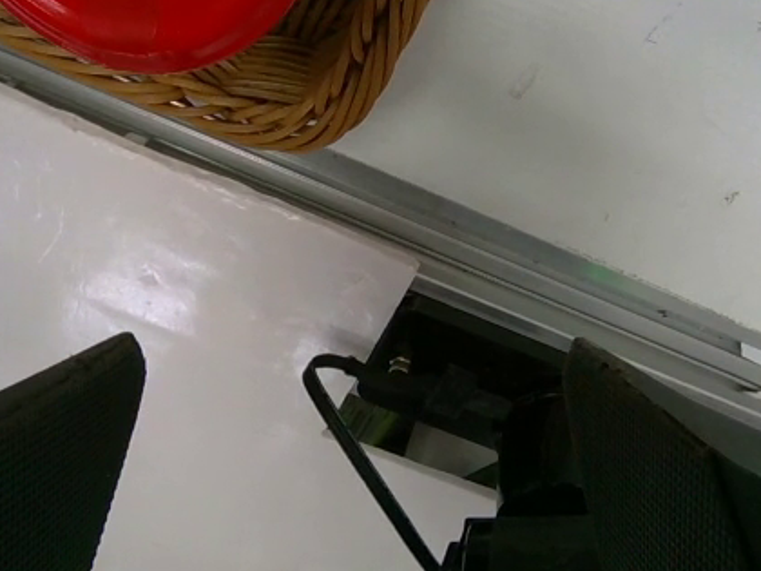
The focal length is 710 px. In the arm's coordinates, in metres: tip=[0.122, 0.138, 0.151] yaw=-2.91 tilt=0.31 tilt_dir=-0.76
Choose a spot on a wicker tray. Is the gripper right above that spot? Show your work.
Wicker tray: at (290, 95)
Going straight down, the gripper lands at: (432, 94)
Error right in the image ≈ -0.038 m
Error up in the image ≈ 0.017 m
Image right, in the arm's axes = (cos(yaw), sin(yaw)) = (cos(-2.91), sin(-2.91)) = (-0.973, -0.230)
Image up, in the arm's axes = (-sin(yaw), cos(yaw)) = (0.230, -0.973)
Move = error right * image right + error up * image up = -0.038 * (-0.973, -0.230) + 0.017 * (0.230, -0.973) = (0.041, -0.008) m
New position = tip + move = (0.122, 0.138) + (0.041, -0.008) = (0.163, 0.130) m
Length of the move = sqrt(0.041^2 + (-0.008)^2) = 0.042 m
Lined up (within 0.02 m)? 0.042 >= 0.02, so no
